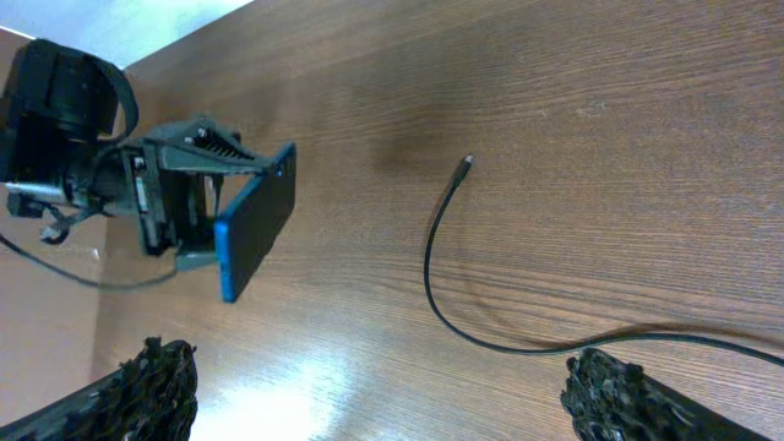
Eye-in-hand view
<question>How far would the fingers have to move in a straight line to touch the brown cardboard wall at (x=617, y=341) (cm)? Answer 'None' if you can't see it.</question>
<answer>None</answer>
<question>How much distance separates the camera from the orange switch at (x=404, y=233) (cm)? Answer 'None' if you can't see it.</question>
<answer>None</answer>
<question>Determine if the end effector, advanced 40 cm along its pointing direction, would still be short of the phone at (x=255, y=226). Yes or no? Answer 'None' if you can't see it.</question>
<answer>no</answer>
